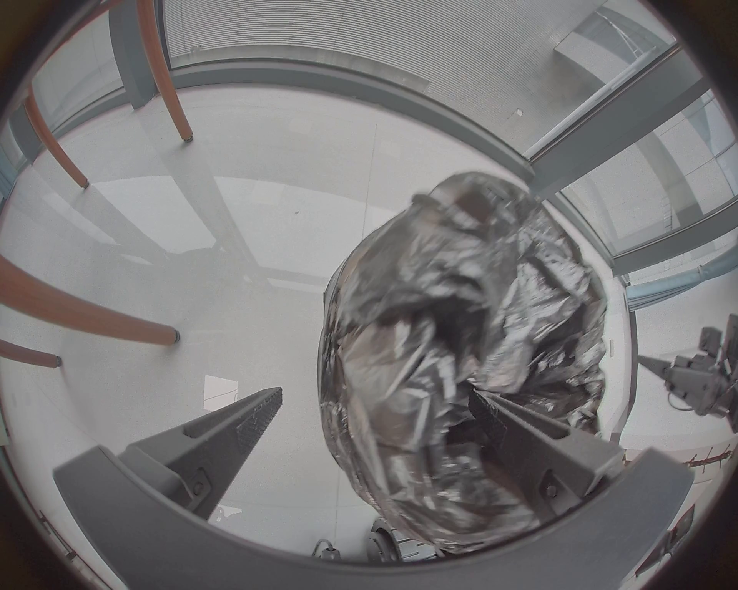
Checking: how far is the spot at pixel (316, 181) from my camera right now? (in cm)

32.7

How far away from the viewer does the spot at pixel (313, 423) sit? (in cm)

25.0

Which of the two, the spot at pixel (380, 110) or the spot at pixel (273, 457), is further from the camera?

spot at pixel (380, 110)

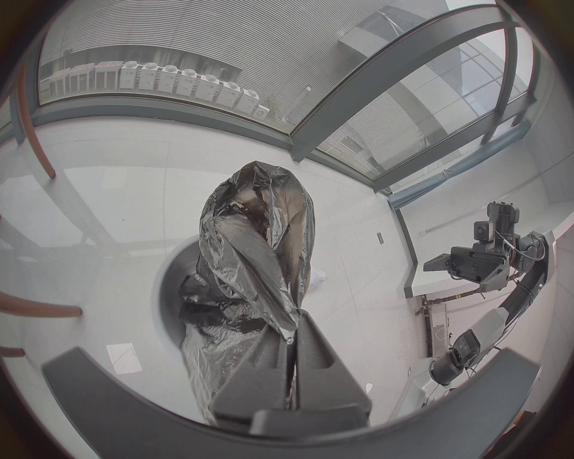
Checking: how far is the spot at pixel (299, 102) from my camera right now? (in cm)

66.0

How far away from the viewer does the spot at pixel (336, 135) sit? (in cm)

94.8

Which of the two, the spot at pixel (301, 161) or the spot at pixel (377, 219), is further from the camera?

spot at pixel (377, 219)

